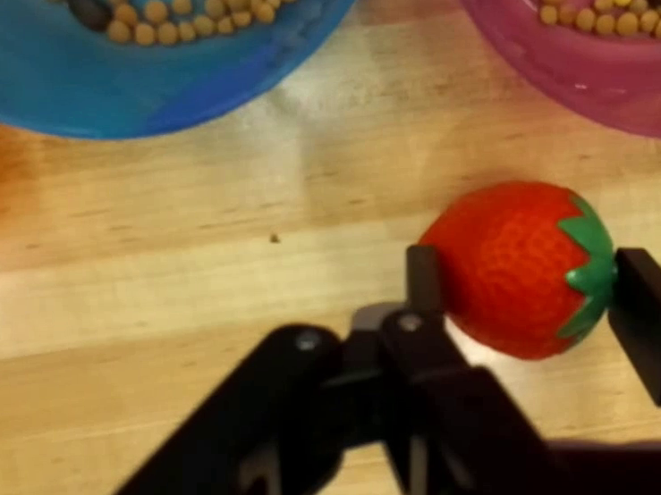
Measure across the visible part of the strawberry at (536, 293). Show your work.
Physical span: about 4.3 cm
Endpoints: (494, 185), (559, 353)
Span in the image = sqrt((559 - 494)^2 + (353 - 185)^2) = 180 px
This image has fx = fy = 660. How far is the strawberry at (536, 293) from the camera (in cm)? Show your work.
Distance = focal length * physical span / span in the image = 660 * 4.3 / 180 = 15.8 cm
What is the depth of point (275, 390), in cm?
10.2
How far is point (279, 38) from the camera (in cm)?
15.2
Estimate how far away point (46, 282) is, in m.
0.19
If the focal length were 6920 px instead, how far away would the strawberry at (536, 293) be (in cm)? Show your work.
Distance = focal length * physical span / span in the image = 6920 * 4.3 / 180 = 165.3 cm
